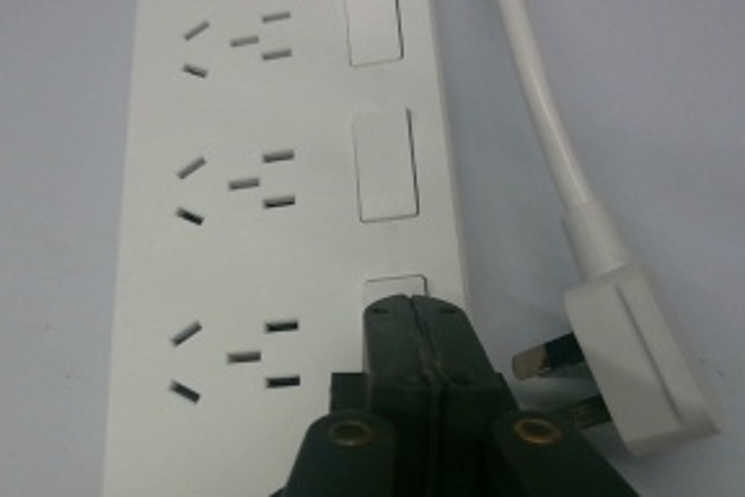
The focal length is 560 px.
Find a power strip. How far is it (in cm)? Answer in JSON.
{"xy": [288, 187], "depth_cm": 13.6}
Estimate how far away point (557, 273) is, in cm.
14.1
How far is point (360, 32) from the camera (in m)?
0.147
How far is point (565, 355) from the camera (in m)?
0.116
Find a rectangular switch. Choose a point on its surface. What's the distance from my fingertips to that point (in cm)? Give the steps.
Where the fingertips would meet: pixel (403, 342), depth ≈ 11.2 cm
Rectangular switch: pixel (381, 133), depth ≈ 13.5 cm
Forward = object depth - fingertip depth = 13.5 - 11.2 = 2.3 cm
Right of the fingertips ≈ -0.3 cm
Down from the fingertips ≈ -4.9 cm
Total distance = sqrt(forward^2 + right^2 + down^2) = sqrt(2.3^2 + (-0.3)^2 + (-4.9)^2) = 5.4 cm
